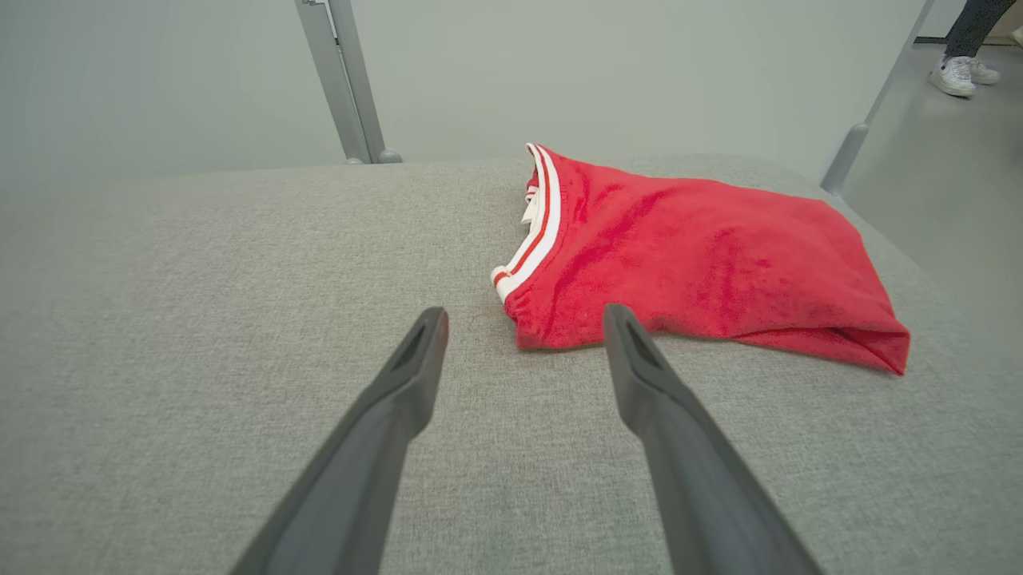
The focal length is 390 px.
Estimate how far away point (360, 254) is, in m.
0.262
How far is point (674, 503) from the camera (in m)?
0.065
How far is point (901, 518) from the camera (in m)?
0.142
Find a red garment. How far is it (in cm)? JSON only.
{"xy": [733, 262], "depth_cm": 21.0}
